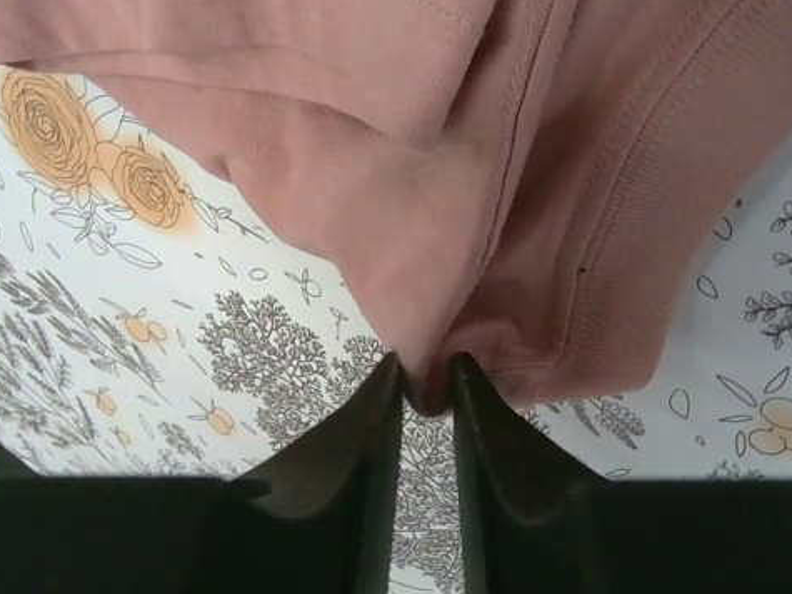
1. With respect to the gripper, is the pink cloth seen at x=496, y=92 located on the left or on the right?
right
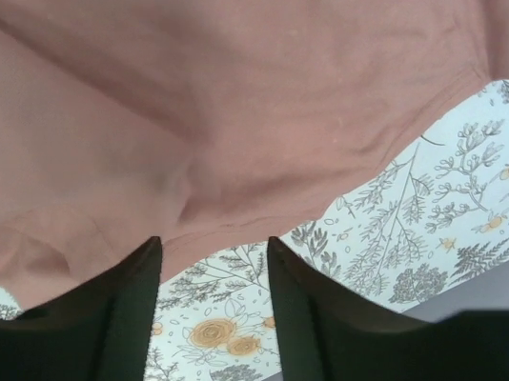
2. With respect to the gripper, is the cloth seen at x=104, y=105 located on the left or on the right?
left
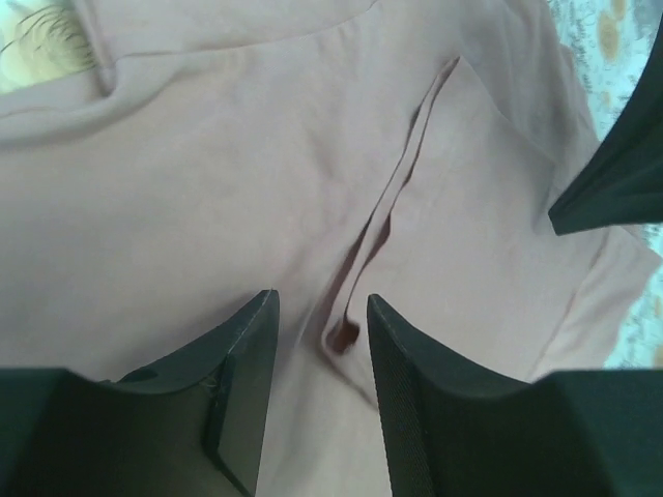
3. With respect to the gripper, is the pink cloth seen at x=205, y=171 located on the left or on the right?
left
